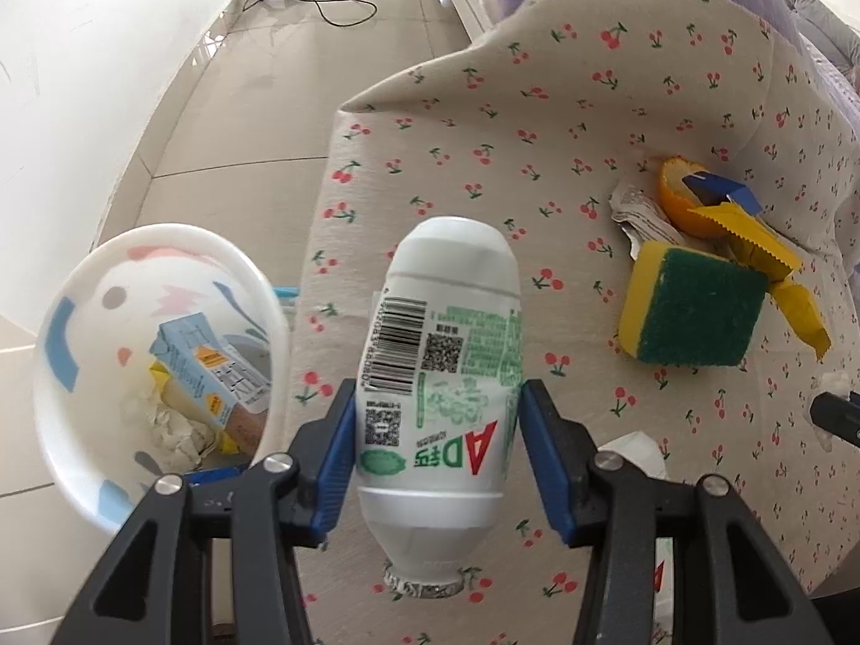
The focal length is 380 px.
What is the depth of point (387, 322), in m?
0.107
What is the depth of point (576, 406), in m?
0.173
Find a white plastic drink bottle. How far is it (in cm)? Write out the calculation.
Location: (442, 364)
Edges: (356, 396), (515, 416)
Apparent span = sqrt((515 - 356)**2 + (416 - 396)**2) = 160 px
Physical span ~ 4.6 cm
Distance from the camera = focal length * physical span / apparent span = 380 * 4.6 / 160 = 10.9 cm
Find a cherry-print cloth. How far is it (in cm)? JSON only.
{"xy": [621, 69], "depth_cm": 18.3}
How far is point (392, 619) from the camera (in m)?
0.118
